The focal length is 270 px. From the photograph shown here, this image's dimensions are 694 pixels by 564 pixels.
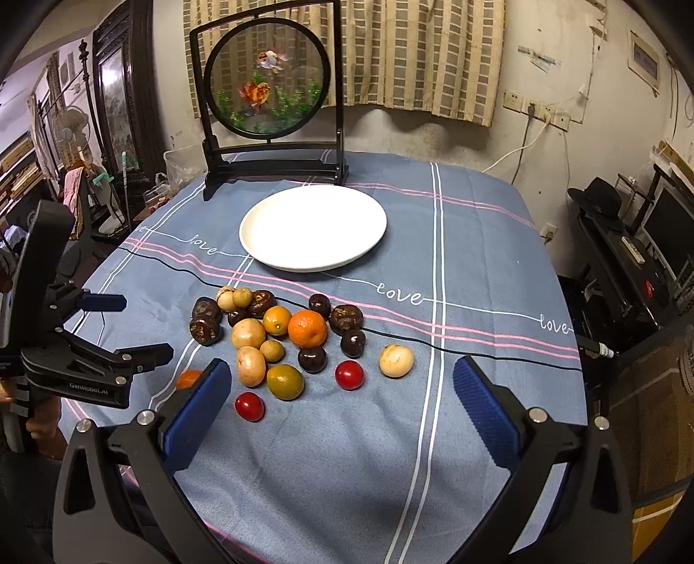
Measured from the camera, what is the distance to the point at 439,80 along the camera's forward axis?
0.706m

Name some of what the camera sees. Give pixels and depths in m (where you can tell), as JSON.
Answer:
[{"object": "plate", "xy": [312, 226], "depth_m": 0.481}, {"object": "lone orange", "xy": [190, 378]}, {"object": "framed goldfish screen", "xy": [269, 87], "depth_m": 0.445}]

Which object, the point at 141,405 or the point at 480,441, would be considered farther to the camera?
the point at 141,405

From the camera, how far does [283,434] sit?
0.242 m

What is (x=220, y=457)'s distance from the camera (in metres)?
0.215

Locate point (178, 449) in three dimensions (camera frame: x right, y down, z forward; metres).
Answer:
(-0.052, 0.052, 0.059)

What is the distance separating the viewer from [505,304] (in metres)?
0.338

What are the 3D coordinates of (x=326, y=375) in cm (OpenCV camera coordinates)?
(-2.0, 10.6, 29.5)

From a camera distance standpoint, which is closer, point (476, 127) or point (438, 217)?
point (438, 217)

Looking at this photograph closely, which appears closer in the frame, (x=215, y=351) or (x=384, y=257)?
(x=215, y=351)

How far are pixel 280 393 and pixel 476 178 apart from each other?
2.175 feet

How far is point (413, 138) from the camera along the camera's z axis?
3.426ft

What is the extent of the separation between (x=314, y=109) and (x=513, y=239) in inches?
19.09

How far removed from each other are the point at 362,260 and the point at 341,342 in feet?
0.513

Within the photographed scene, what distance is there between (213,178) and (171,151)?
2.359 ft

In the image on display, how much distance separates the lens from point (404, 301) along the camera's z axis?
36.2cm

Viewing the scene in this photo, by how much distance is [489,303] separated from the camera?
1.122 feet

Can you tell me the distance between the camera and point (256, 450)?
8.89 inches
